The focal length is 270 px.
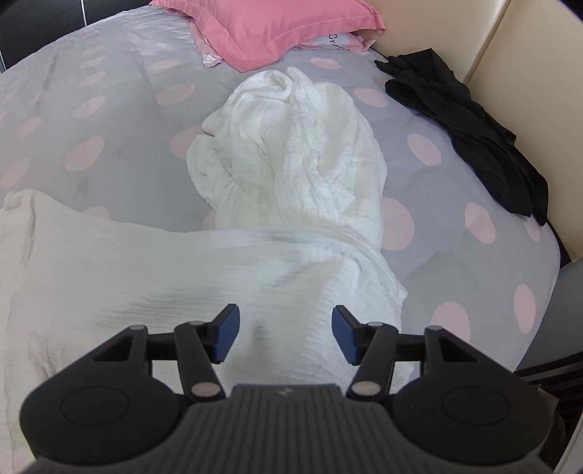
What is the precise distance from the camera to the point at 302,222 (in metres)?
0.218

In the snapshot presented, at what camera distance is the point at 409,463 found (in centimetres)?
3.3

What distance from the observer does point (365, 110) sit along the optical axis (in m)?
0.425

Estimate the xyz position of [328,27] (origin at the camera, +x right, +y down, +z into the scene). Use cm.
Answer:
(10.1, -53.4, 50.9)

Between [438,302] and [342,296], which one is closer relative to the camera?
[342,296]

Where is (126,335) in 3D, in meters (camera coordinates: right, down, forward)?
(-0.056, 0.031, 0.079)

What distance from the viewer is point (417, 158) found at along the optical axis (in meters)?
0.381

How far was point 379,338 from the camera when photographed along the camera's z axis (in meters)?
0.085

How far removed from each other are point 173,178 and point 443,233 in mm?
349

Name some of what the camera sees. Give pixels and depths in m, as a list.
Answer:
- crumpled white garment (292,164): 0.242 m

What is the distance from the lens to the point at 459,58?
42.1 centimetres

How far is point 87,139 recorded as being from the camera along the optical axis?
323mm

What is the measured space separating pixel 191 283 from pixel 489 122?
59.3 cm

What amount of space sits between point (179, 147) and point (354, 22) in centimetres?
58.2

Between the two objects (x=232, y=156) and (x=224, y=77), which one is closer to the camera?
(x=232, y=156)

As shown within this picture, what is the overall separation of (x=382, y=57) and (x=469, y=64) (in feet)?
0.854

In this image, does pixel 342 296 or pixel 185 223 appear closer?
pixel 342 296

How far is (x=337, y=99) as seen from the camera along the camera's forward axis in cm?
32.5
